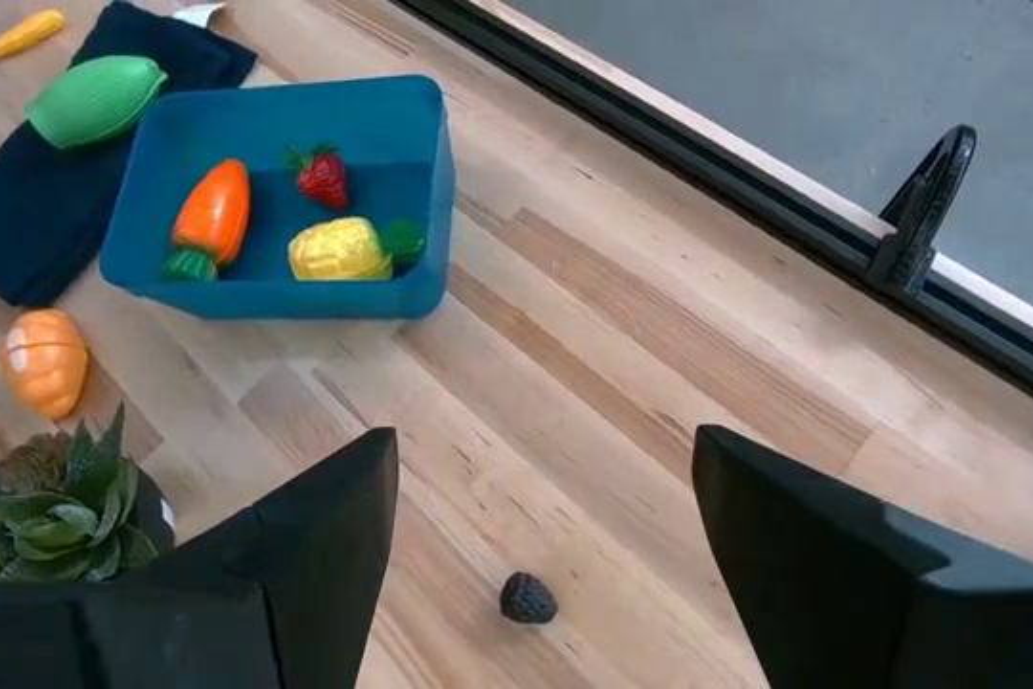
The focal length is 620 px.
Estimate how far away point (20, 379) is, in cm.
36.4
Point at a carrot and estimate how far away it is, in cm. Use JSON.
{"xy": [211, 221], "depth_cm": 37.3}
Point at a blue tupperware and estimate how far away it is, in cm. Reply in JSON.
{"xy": [373, 115], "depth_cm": 36.8}
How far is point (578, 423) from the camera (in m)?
0.333
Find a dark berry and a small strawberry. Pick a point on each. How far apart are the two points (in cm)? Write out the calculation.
Dark berry: pixel (527, 600), depth ≈ 29.0 cm
Small strawberry: pixel (322, 169), depth ≈ 37.6 cm
Gap in the image plane ≈ 25.5 cm
Depth gap = 37.6 - 29.0 = 8.6 cm
Distance = sqrt(gap in the image plane^2 + depth gap^2) = sqrt(25.5^2 + 8.6^2) = 26.9 cm
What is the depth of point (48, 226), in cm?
42.1
